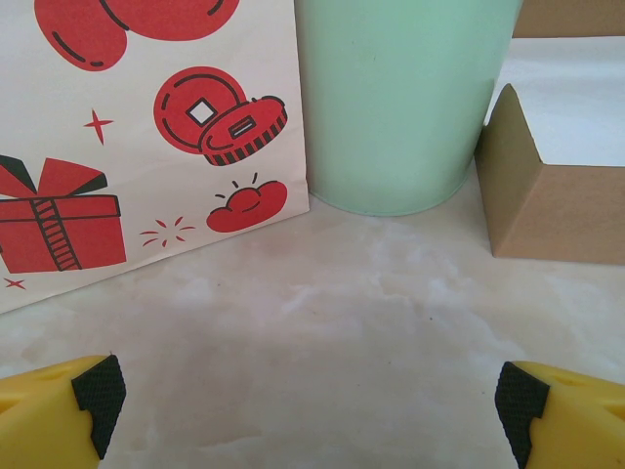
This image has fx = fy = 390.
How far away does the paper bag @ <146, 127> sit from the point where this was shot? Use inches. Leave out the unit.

5.5

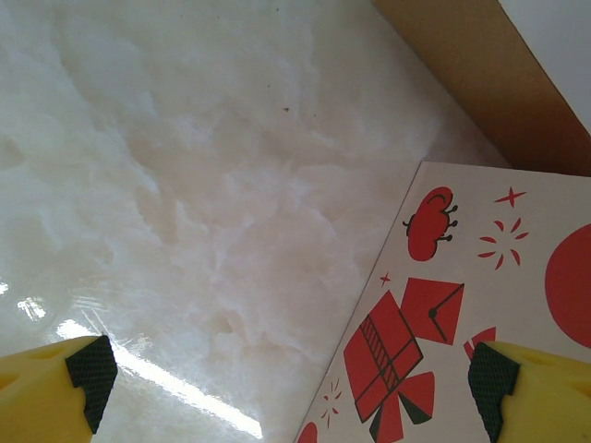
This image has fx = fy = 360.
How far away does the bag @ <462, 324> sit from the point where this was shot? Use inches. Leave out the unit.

5.5

